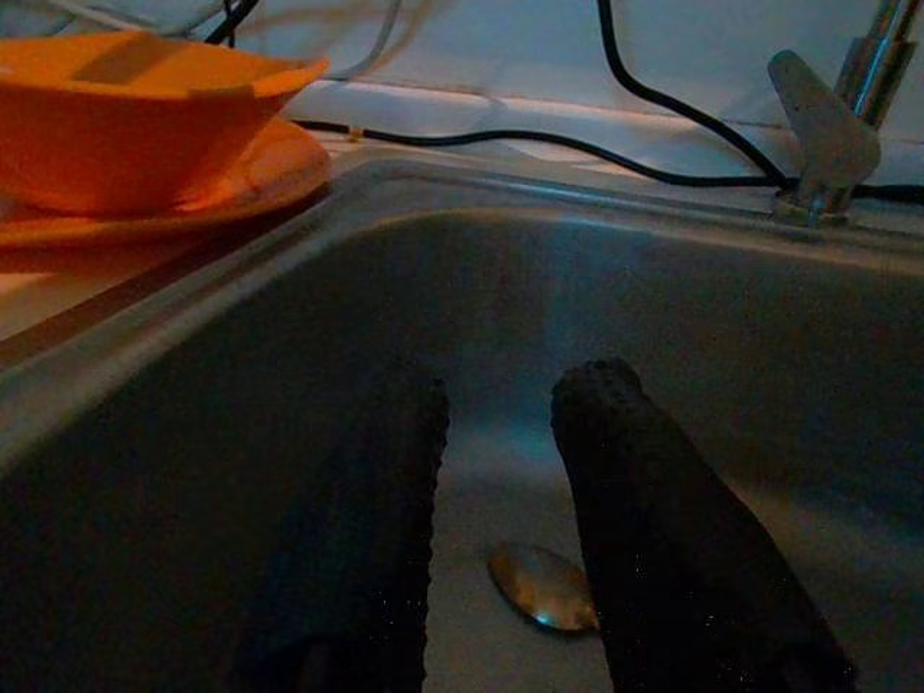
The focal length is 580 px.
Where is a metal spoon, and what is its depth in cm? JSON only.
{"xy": [543, 589], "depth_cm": 30.4}
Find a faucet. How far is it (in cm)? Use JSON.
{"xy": [826, 127], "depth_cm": 27.1}
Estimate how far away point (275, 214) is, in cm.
26.6
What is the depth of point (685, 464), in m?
0.071
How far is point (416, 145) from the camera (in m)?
0.415
